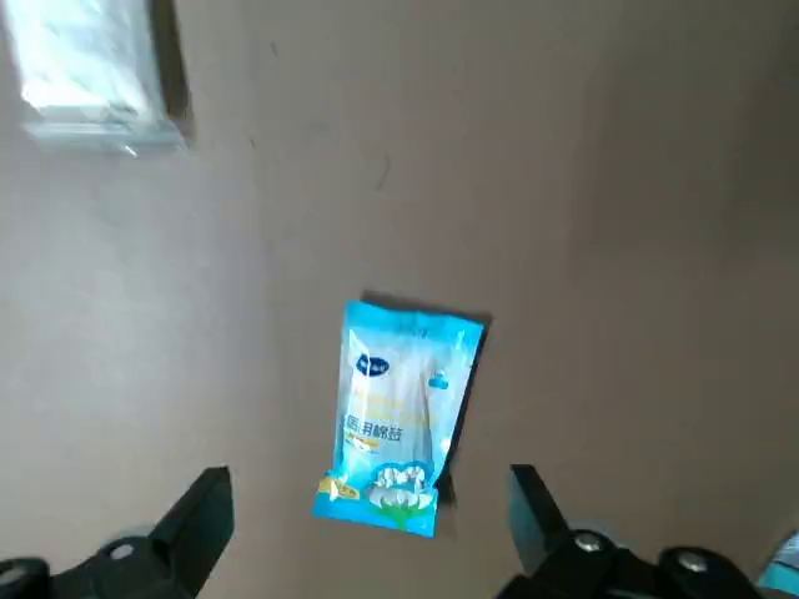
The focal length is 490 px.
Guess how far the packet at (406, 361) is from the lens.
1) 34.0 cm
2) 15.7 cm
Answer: 1)
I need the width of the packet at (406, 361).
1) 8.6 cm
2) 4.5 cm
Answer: 1)
